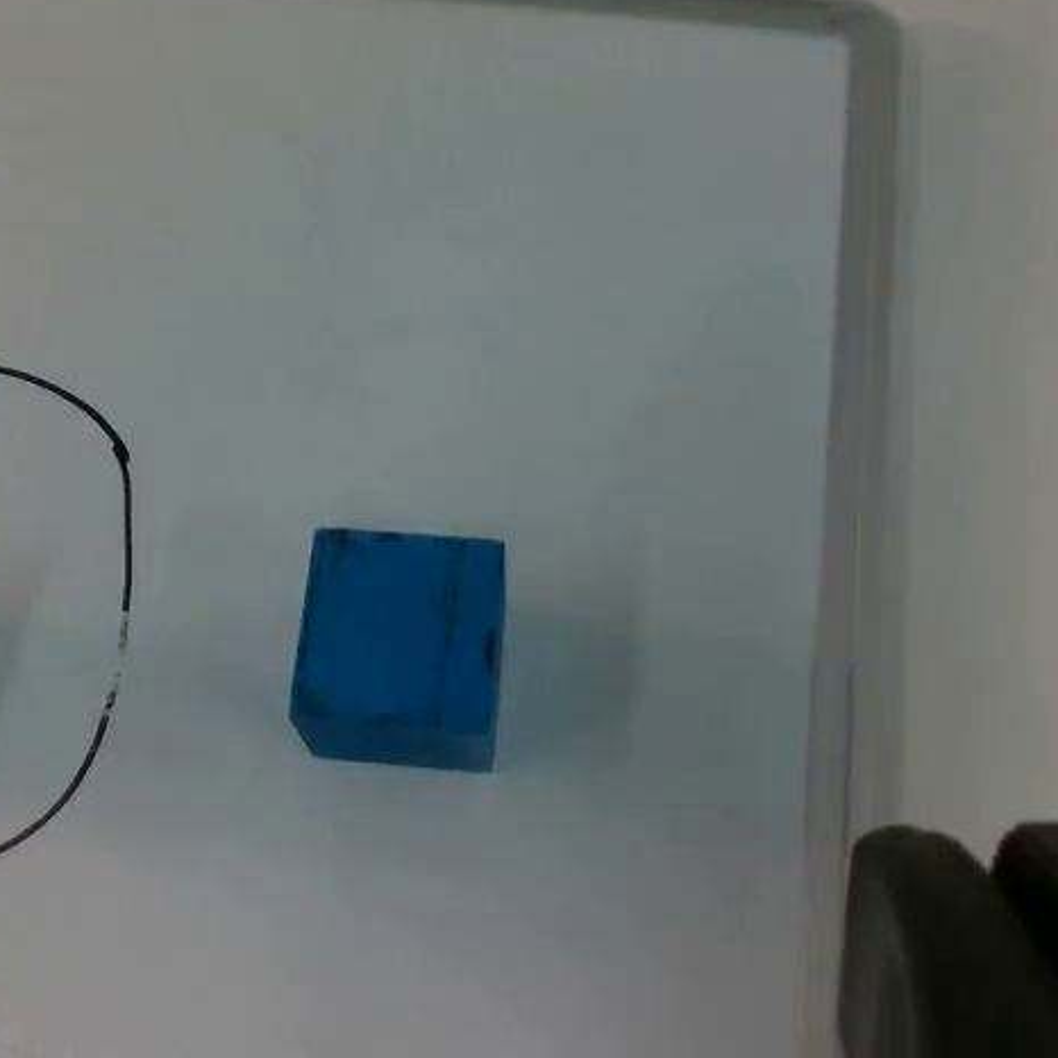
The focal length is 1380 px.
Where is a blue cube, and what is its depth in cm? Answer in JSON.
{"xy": [396, 670], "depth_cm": 33.3}
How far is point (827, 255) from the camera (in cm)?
43.7
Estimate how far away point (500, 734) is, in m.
0.379
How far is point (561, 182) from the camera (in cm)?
45.3
